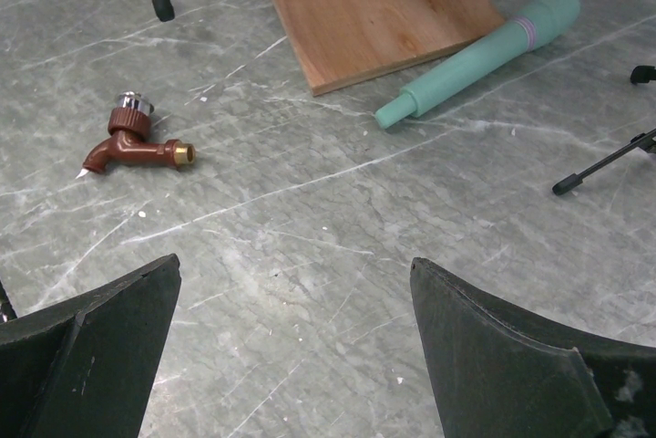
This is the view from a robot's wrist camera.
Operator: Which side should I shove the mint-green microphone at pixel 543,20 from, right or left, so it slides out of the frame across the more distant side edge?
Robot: Right
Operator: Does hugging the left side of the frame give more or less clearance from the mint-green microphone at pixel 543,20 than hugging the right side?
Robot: More
